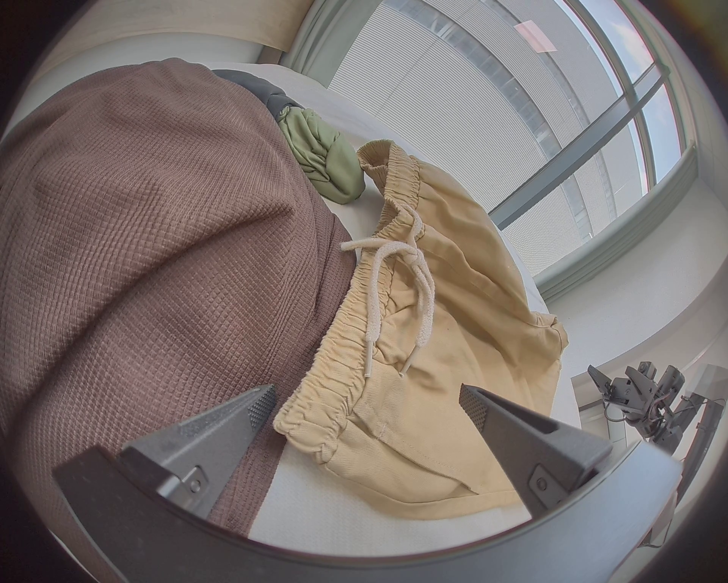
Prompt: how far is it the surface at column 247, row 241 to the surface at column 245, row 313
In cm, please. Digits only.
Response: 3.2

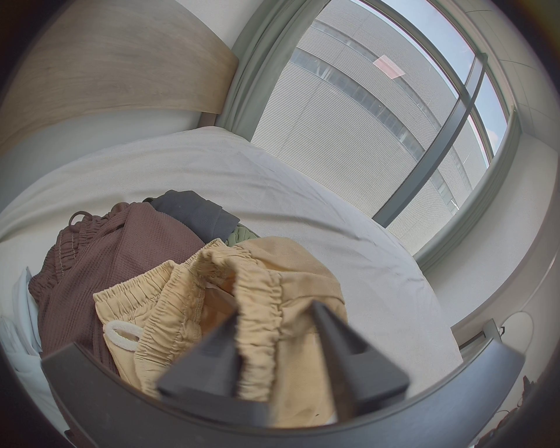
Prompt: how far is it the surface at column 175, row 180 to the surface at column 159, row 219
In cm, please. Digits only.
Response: 19.1

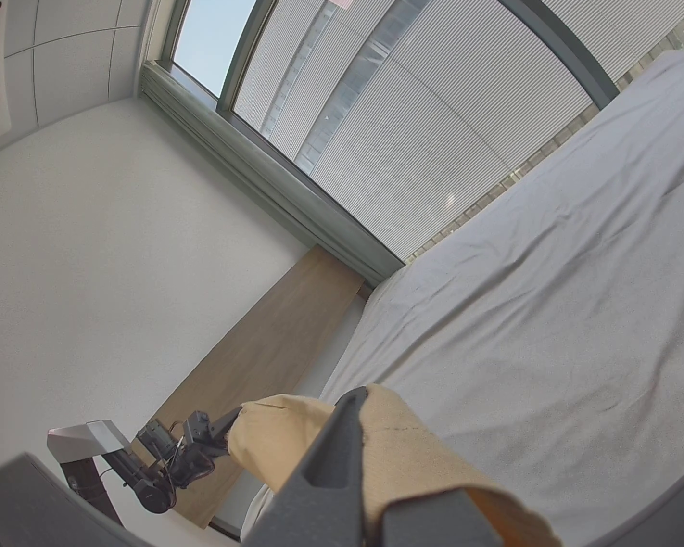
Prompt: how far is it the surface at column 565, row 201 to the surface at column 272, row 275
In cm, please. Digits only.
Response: 136.2

